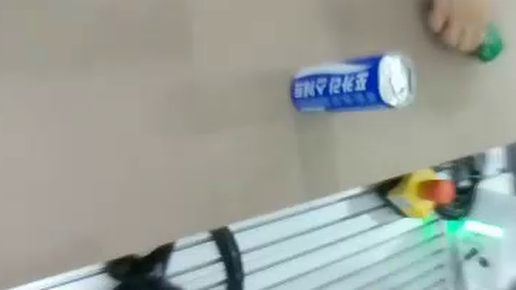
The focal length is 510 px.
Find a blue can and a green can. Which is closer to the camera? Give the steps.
Blue can: at (353, 84), depth ~ 46.7 cm
Green can: at (486, 45), depth ~ 70.5 cm
Compare the depths: 46.7 < 70.5
Closer to the camera: blue can
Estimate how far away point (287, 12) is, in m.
0.53
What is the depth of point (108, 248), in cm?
42.6
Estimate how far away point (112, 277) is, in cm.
54.7
